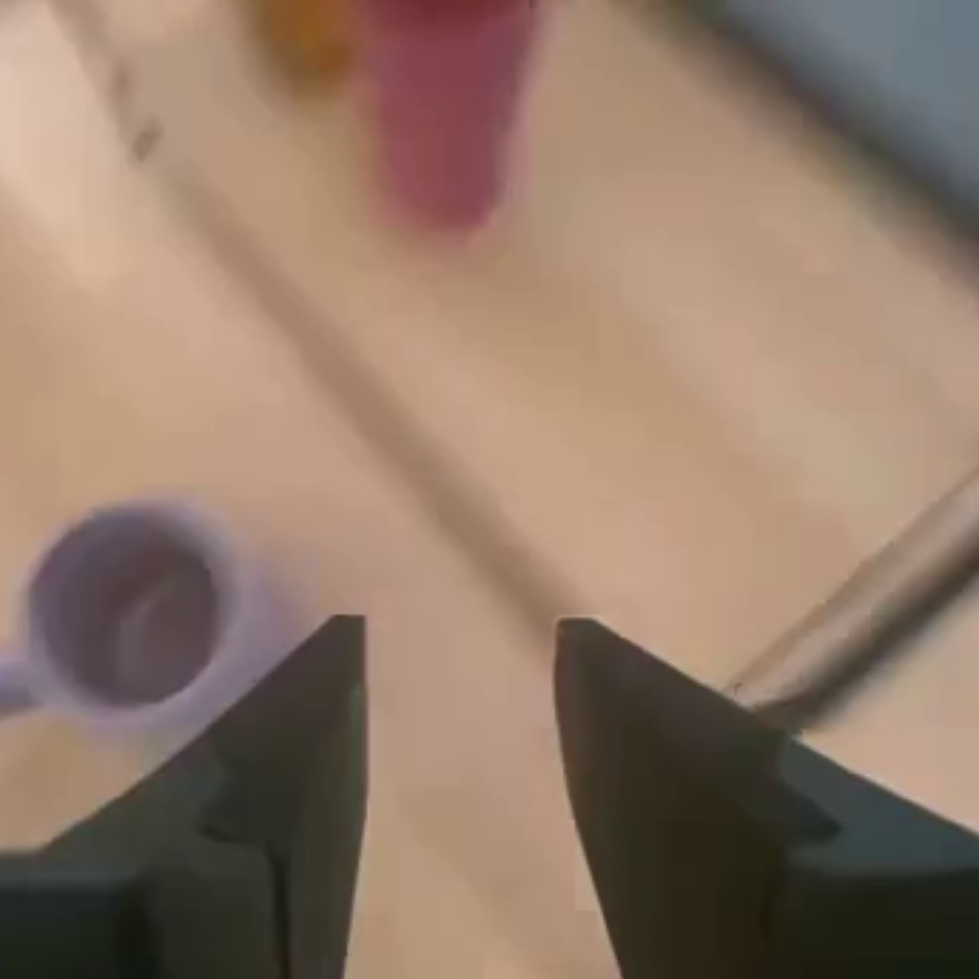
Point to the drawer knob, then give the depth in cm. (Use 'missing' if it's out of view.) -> missing
